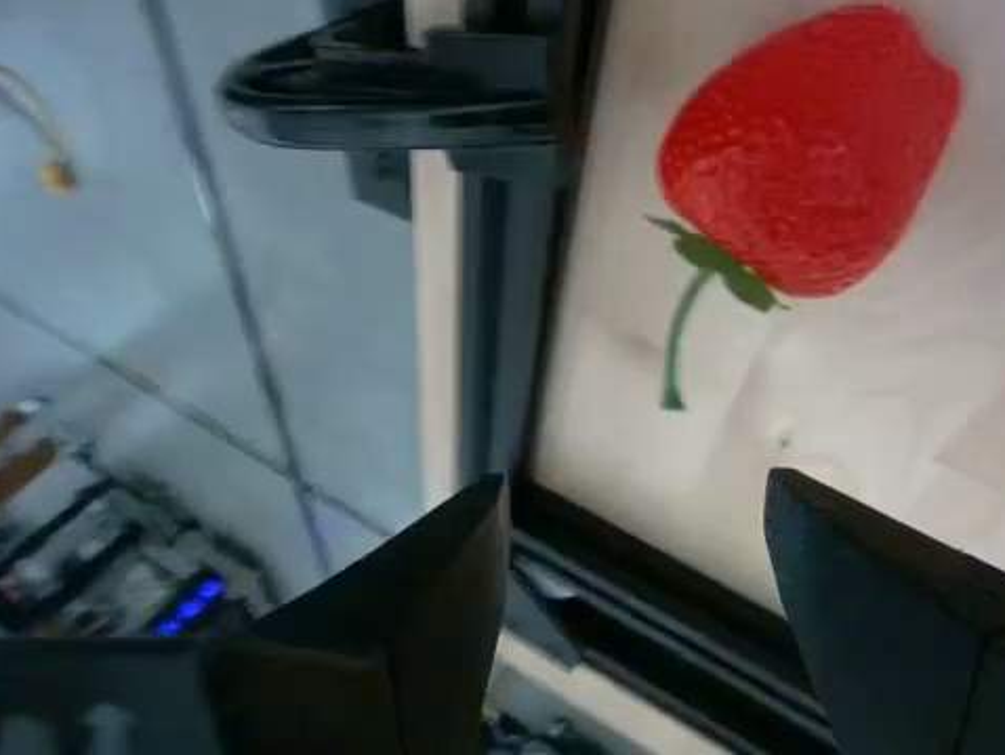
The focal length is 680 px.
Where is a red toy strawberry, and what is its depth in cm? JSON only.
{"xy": [812, 144], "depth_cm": 9.3}
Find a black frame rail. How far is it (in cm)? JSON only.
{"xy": [490, 314], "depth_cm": 17.1}
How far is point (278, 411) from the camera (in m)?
2.33
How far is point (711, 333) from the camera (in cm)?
16.0
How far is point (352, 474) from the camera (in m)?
2.35
